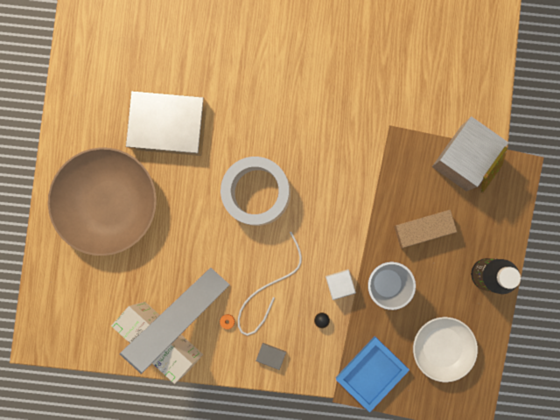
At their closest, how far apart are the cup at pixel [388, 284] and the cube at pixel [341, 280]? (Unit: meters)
roughly 0.024 meters

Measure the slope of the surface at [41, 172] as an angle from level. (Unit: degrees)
roughly 0 degrees

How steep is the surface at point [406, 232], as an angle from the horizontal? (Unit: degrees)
roughly 0 degrees

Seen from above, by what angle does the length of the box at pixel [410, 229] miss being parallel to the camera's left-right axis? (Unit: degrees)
roughly 16 degrees

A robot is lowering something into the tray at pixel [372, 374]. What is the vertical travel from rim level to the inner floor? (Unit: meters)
roughly 0.012 meters

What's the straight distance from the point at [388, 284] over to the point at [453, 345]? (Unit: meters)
roughly 0.143 meters

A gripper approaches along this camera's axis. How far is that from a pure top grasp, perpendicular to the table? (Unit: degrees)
roughly 5 degrees

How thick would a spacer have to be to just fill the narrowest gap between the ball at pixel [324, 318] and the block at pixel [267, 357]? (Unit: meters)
roughly 0.064 meters

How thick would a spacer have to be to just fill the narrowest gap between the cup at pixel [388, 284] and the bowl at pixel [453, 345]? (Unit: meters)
roughly 0.055 meters

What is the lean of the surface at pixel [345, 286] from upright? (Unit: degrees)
roughly 90 degrees

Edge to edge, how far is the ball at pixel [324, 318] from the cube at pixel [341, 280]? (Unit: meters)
roughly 0.025 meters

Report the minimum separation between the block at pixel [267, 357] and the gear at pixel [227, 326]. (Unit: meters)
roughly 0.055 meters

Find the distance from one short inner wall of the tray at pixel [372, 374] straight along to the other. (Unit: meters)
roughly 0.075 meters

